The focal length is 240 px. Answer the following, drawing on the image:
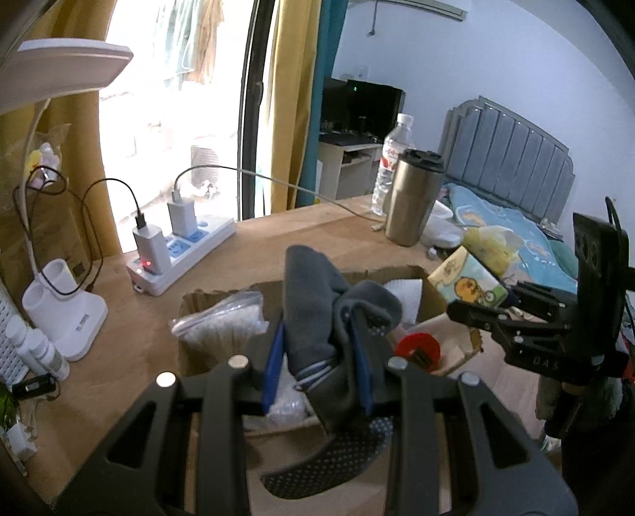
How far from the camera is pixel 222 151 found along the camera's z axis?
154.4cm

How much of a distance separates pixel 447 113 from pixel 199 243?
2140 millimetres

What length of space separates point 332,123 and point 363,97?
0.346m

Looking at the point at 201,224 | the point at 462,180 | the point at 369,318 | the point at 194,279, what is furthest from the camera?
the point at 462,180

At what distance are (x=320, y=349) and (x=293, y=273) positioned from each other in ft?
0.131

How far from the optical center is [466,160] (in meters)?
1.698

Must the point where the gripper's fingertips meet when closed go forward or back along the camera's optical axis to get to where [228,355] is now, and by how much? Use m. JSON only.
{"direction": "forward", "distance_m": 0.036}

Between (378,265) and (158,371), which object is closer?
(158,371)

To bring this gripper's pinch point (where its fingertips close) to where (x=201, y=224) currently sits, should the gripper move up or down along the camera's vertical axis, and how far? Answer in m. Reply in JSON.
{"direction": "up", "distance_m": 0.089}

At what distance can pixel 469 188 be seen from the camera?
5.819 ft

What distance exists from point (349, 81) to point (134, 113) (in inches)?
63.08

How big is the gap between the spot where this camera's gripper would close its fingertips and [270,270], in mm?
221

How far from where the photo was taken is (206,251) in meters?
0.346

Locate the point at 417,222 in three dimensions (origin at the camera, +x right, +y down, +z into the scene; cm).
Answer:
(17.8, -5.9, 39.8)

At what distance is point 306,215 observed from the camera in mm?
483

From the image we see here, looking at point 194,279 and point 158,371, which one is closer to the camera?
point 158,371

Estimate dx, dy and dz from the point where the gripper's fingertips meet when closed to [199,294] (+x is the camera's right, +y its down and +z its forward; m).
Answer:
(-0.106, 0.000, 0.072)

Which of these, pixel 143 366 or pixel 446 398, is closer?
pixel 446 398

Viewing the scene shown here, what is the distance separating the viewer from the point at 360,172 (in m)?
1.531

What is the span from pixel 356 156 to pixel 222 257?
51.30 inches

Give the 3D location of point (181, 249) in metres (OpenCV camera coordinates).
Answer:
(-0.191, -0.011, 0.309)

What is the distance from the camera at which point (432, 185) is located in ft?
1.153

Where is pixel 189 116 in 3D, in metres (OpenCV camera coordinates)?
(-0.835, -0.924, 1.251)

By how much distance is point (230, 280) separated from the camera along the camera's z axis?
314 millimetres

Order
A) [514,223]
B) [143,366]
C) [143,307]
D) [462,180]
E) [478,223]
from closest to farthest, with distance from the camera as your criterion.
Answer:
1. [143,366]
2. [143,307]
3. [478,223]
4. [514,223]
5. [462,180]

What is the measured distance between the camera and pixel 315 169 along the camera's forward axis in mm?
1165

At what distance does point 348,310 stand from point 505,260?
1.372 feet
